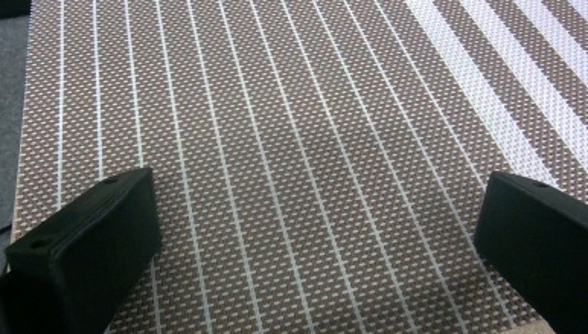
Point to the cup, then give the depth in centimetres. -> not in frame
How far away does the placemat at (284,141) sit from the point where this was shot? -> 11.1 cm
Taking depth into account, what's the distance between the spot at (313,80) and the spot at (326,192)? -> 4.5 cm
